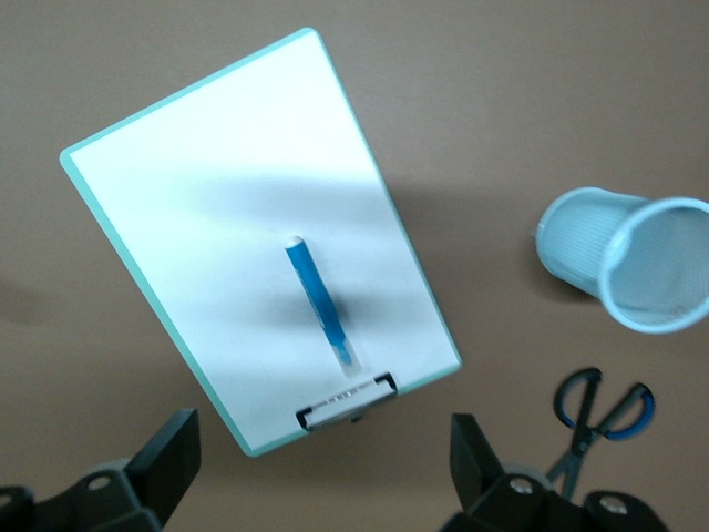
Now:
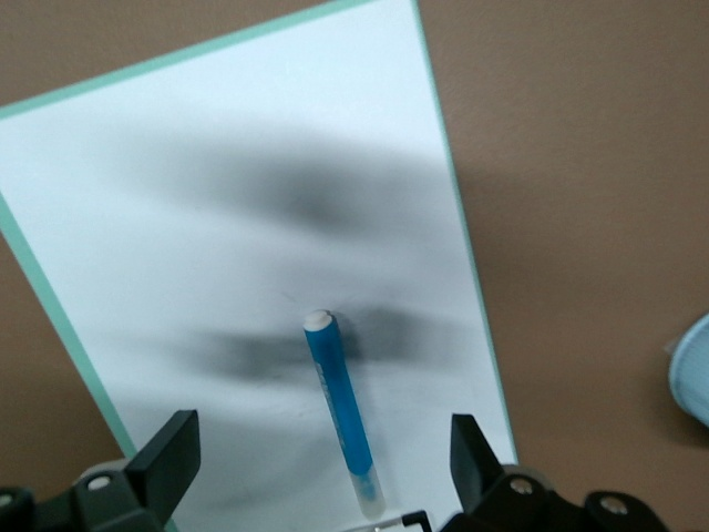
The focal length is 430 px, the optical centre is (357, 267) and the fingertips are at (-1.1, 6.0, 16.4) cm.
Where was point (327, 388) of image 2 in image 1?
[305, 285]
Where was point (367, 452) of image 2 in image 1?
[339, 328]
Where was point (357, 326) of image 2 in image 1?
[319, 244]
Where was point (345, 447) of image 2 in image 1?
[324, 327]
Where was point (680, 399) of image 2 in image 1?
[548, 266]
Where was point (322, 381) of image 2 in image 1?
[302, 282]
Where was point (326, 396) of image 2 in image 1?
[306, 292]
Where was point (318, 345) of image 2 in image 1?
[296, 258]
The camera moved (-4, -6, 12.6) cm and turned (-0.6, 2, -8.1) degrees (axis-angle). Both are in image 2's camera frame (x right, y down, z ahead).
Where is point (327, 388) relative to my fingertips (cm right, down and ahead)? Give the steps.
In image 1: (305, 285)
Lens distortion: small
With the camera's turn undone = (305, 285) rotated by (0.6, -2, 8.1) degrees = (288, 272)
Parallax in y = 272 − 388 = -116 px
Pixels from centre = 272 − 267 = 5 px
Depth = (focal length × move down − pixels from centre × move ahead) / parallax = (430 × (-6) − 5 × 12.6) / (-116) = (-2580 − 63) / (-116) = -2643 / (-116) = 22.8 cm
Right of the camera = (x − centre x) × depth / focal length = (327 − 357) × 22.8 / 430 = -1.6 cm
Down from the camera = (y − centre y) × depth / focal length = (388 − 267) × 22.8 / 430 = 6.4 cm
From the fingertips = (right, down, depth) − fingertips = (-1.6, 6.4, 22.8) − (-1.1, 6.0, 16.4) = (-0.5, 0.4, 6.4) cm
Between the fingers? no
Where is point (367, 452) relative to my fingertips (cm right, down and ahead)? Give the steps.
In image 1: (339, 328)
Lens distortion: small
With the camera's turn undone = (339, 328) rotated by (0.6, -2, 8.1) degrees = (316, 319)
Parallax in y = 319 − 452 = -133 px
Pixels from centre = 319 − 267 = 52 px
Depth = (focal length × move down − pixels from centre × move ahead) / parallax = (430 × (-6) − 52 × 12.6) / (-133) = (-2580 − 655.2) / (-133) = -3235.2 / (-133) = 24.3 cm
Right of the camera = (x − centre x) × depth / focal length = (367 − 357) × 24.3 / 430 = 0.6 cm
Down from the camera = (y − centre y) × depth / focal length = (452 − 267) × 24.3 / 430 = 10.5 cm
From the fingertips = (right, down, depth) − fingertips = (0.6, 10.5, 24.3) − (-1.1, 6.0, 16.4) = (1.7, 4.5, 7.9) cm
Between the fingers? no
